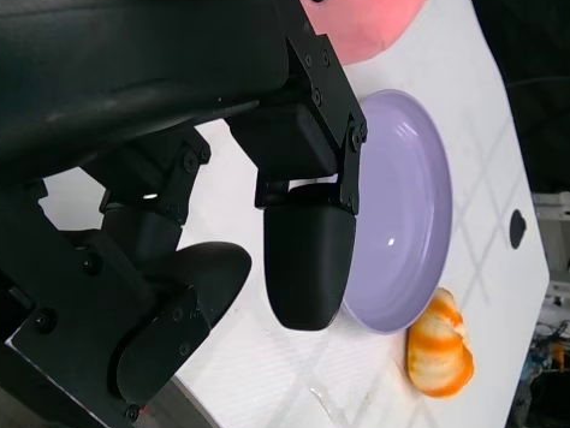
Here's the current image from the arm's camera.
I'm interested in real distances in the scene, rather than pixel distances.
The estimated distance from the spot at pixel (x=303, y=290) to the spot at pixel (x=464, y=126) is 0.49 meters.
Out of the spot at pixel (x=464, y=126) and the spot at pixel (x=529, y=48), closest to the camera is the spot at pixel (x=464, y=126).
Measured from the camera, the spot at pixel (x=533, y=170) is 1.00 meters away.
